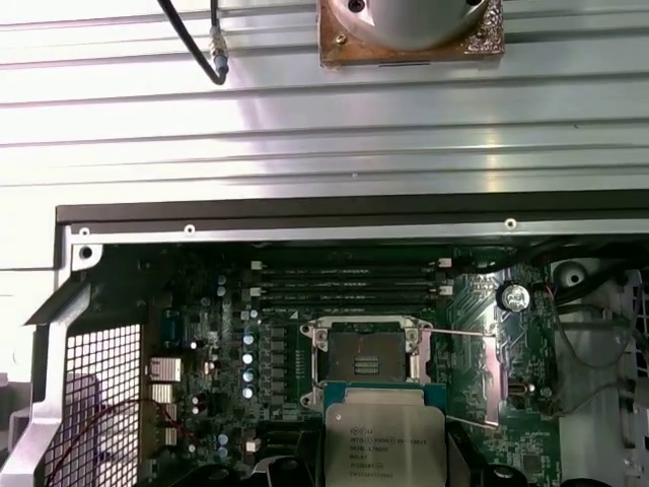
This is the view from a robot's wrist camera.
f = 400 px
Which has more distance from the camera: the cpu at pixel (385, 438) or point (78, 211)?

point (78, 211)

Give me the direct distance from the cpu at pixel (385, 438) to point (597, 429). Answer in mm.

254 millimetres

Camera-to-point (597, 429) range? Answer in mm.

293 millimetres

